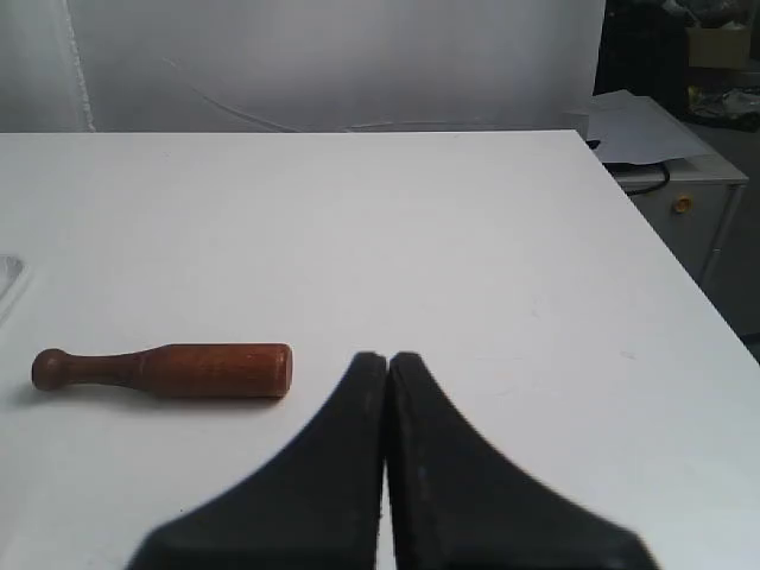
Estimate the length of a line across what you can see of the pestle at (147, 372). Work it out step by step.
True size ≈ 14.9 cm
Edges: (31, 372), (291, 372)
Size in the image = 291 - 31 = 260 px
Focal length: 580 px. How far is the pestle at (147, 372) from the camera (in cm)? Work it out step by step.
Depth = focal length × true size / size in the image = 580 × 14.9 / 260 = 33.2 cm
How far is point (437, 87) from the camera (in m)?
0.77
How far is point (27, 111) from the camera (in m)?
0.76
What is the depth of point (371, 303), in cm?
43.1
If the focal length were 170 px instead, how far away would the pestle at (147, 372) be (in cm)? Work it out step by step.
Depth = focal length × true size / size in the image = 170 × 14.9 / 260 = 9.7 cm
